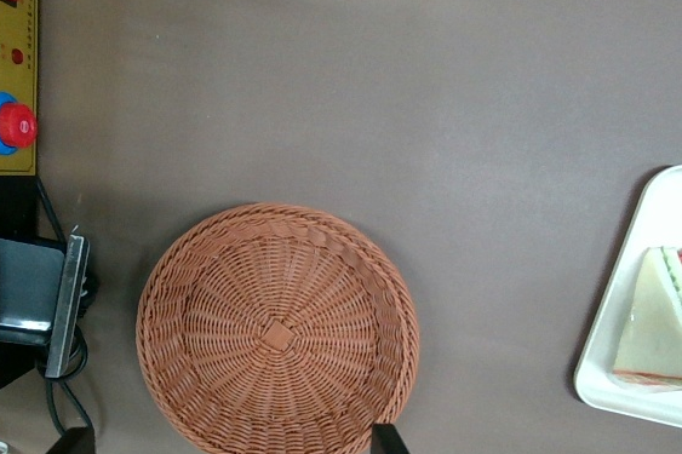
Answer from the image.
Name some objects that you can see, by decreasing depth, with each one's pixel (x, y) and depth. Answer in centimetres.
- white rectangular plate: [657, 219], 47.5 cm
- sandwich: [648, 355], 46.2 cm

